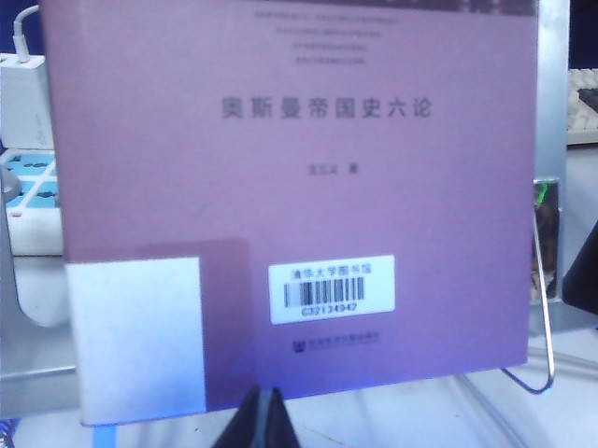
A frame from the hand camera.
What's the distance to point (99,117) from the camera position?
About 0.111 m.
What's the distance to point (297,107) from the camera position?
About 0.123 m.
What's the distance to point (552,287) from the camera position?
About 0.207 m.
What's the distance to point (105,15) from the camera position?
About 0.108 m.
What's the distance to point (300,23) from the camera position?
About 0.120 m.
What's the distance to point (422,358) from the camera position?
About 0.145 m.
